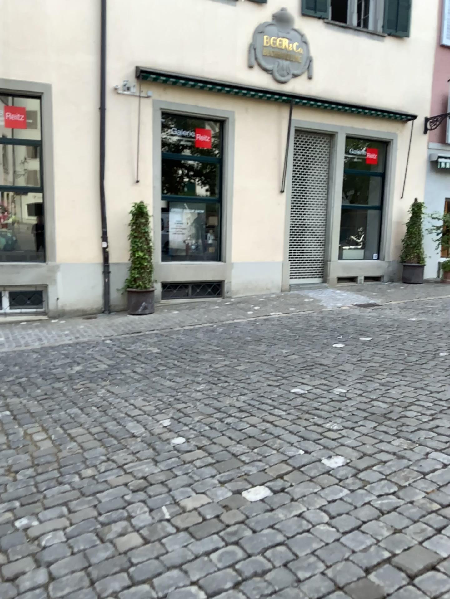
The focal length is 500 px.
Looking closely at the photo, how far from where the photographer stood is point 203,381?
496 centimetres

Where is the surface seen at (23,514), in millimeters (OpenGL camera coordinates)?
(-1070, -1148, -2619)

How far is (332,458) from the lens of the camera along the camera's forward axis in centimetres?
304

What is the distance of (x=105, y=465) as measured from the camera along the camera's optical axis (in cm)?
317

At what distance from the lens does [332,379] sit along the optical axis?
475cm

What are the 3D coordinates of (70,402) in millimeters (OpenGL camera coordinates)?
(-1421, -958, -4527)

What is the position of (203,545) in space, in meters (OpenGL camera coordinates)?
(-0.10, -1.13, -2.26)

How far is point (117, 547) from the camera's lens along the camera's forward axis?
2.29 meters

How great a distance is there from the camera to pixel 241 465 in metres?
3.03

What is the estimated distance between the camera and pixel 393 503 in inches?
98.7

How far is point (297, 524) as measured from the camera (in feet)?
7.79

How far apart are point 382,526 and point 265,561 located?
597mm

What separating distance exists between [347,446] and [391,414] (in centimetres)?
72

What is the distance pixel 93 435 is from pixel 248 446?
121 cm

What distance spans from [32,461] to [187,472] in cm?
110

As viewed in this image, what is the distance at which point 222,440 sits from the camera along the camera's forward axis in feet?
11.3
